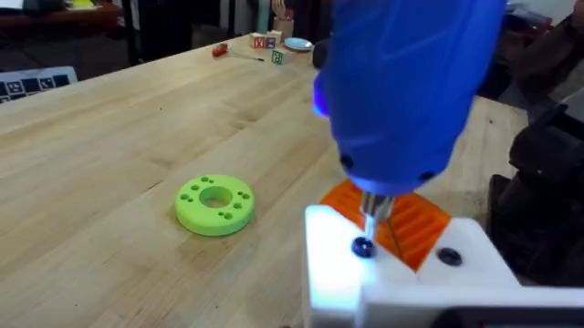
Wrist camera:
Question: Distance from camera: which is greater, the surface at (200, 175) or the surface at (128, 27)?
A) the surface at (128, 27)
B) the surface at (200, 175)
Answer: A) the surface at (128, 27)

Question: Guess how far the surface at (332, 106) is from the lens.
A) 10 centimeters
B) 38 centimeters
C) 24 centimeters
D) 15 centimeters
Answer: A) 10 centimeters

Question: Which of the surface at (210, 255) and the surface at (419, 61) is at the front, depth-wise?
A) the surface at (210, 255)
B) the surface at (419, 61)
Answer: B) the surface at (419, 61)

